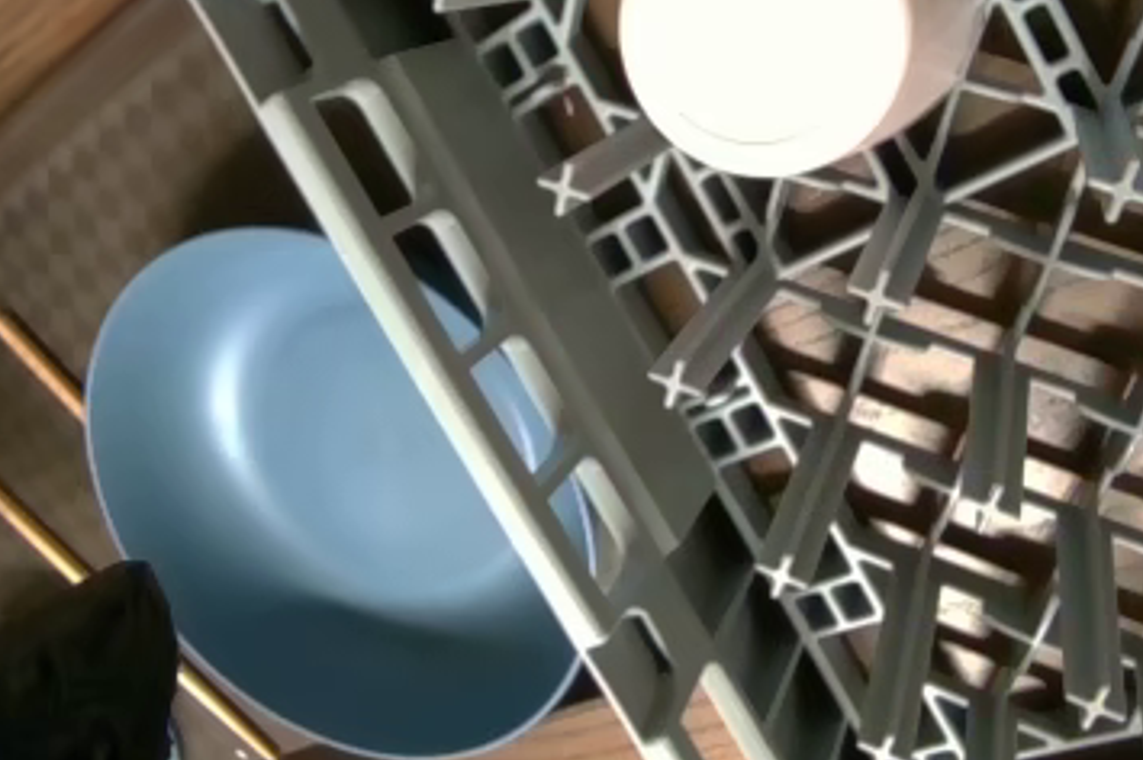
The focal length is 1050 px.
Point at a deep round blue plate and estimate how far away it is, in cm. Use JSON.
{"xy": [284, 481], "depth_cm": 41.6}
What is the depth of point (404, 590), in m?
0.414
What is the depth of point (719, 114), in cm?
20.2
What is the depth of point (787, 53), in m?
0.194
